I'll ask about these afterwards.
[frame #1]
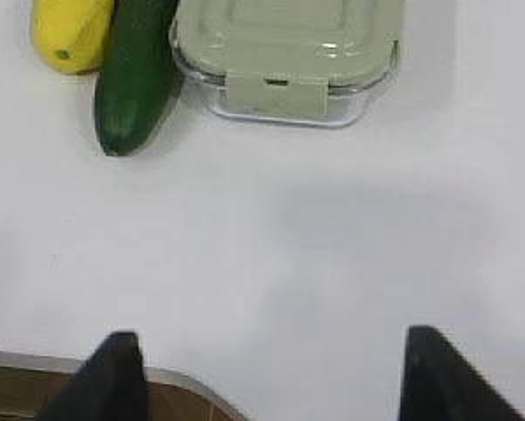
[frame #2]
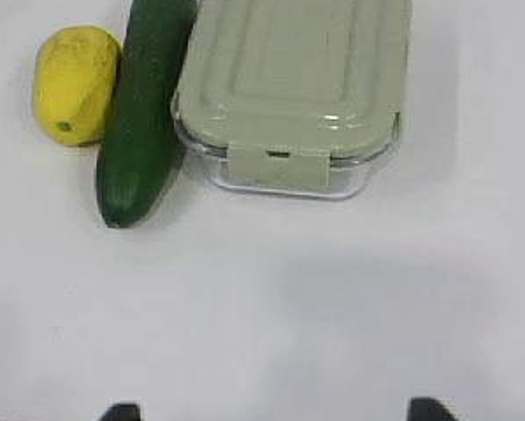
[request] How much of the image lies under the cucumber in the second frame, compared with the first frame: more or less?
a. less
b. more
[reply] a. less
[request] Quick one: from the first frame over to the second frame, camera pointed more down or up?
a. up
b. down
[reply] a. up
